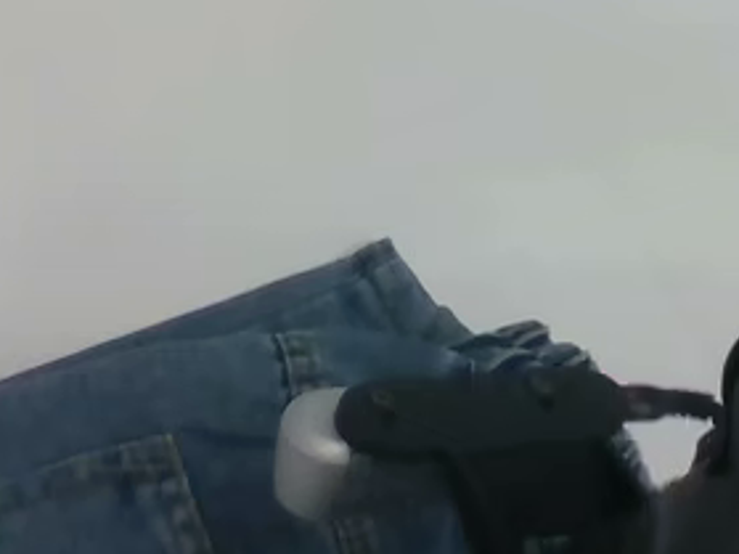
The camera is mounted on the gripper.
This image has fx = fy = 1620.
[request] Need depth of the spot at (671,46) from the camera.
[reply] ~66.1 centimetres.
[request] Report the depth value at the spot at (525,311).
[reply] ~56.4 centimetres.
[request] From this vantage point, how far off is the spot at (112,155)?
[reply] ~55.0 centimetres.
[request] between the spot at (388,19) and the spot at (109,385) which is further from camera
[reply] The spot at (388,19).
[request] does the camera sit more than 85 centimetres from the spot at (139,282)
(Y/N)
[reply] N.
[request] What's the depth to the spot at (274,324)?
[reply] ~52.5 centimetres.
